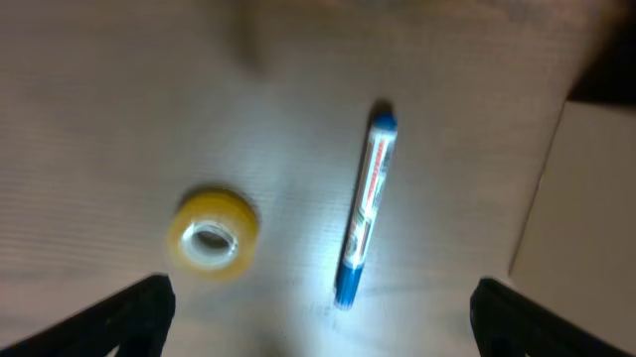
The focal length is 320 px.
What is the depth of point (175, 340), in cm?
26.1
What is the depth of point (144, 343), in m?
0.082
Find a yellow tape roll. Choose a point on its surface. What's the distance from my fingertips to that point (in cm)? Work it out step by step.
Where the fingertips would meet: at (317, 293), depth ≈ 9.5 cm
Yellow tape roll: at (213, 233), depth ≈ 21.2 cm
Ahead = object depth - fingertip depth = 21.2 - 9.5 = 11.7 cm
Right of the fingertips ≈ -7.0 cm
Down from the fingertips ≈ 0.2 cm
Straight-line distance = √(ahead² + right² + down²) = √(11.7² + (-7.0)² + 0.2²) = 13.6 cm
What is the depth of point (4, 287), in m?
0.235
